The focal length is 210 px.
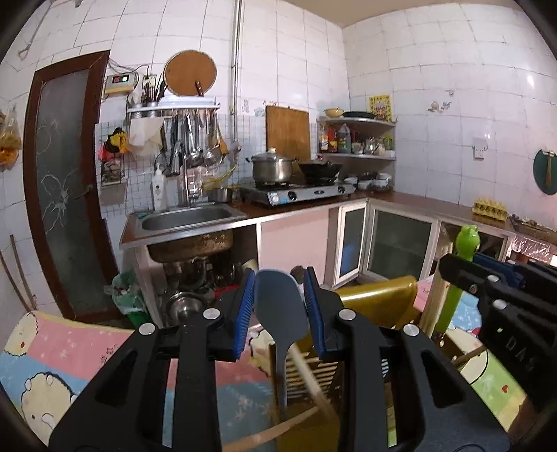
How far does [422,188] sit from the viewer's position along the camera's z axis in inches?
62.79

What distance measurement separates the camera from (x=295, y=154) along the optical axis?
1.725m

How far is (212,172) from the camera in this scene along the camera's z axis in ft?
4.440

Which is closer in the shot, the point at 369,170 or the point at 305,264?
the point at 305,264

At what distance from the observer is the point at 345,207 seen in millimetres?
1360

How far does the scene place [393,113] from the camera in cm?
165.7

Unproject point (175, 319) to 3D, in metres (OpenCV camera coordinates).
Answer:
(-0.541, 0.513, 0.956)

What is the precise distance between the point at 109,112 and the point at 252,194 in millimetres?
1084

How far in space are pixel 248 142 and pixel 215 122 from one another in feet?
0.997

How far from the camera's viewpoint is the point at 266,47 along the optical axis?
1350mm

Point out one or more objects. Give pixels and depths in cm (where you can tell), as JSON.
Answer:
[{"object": "grey spatula", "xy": [280, 306], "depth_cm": 10.6}, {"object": "stove", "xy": [299, 191], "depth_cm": 119.6}, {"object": "sink", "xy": [188, 217], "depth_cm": 108.4}, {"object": "wooden holder", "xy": [306, 368]}]

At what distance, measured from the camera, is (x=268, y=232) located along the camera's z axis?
3.588ft

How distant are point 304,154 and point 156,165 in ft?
3.893

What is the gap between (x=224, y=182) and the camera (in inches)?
55.65

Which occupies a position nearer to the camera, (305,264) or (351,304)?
(351,304)

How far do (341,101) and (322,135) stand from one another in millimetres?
581

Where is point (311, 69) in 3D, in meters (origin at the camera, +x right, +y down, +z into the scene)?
(0.314, -1.444, 1.653)

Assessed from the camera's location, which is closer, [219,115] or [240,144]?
[219,115]
